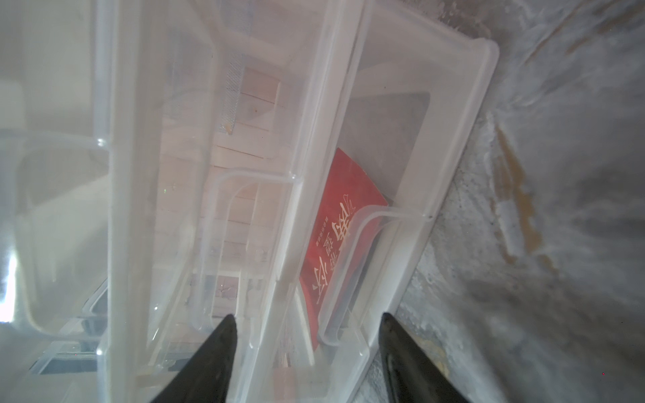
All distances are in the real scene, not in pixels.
spatial distance the spot at (476, 367) to the spot at (439, 315)	21 mm
measured depth of the spot at (571, 40)	75 mm
the spot at (526, 182) depth	80 mm
range offset the spot at (476, 367) behind the spot at (101, 37)	24 mm
nearer item, the spot at (523, 284) vs the spot at (439, 315)	the spot at (523, 284)
camera range to the spot at (573, 271)	66 mm
